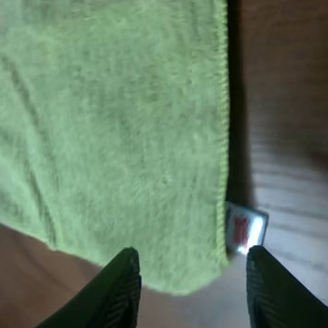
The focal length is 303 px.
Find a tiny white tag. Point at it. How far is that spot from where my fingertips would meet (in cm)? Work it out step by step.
Where the fingertips would meet: pixel (188, 269), depth: about 9.5 cm
Tiny white tag: pixel (245, 224), depth: about 14.0 cm
Forward = object depth - fingertip depth = 14.0 - 9.5 = 4.5 cm
Right of the fingertips: about 2.6 cm
Down from the fingertips: about -0.4 cm
Total distance = sqrt(forward^2 + right^2 + down^2) = sqrt(4.5^2 + 2.6^2 + (-0.4)^2) = 5.2 cm
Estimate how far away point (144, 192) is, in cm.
16.6
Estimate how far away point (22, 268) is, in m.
0.278
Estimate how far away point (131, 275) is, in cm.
8.5
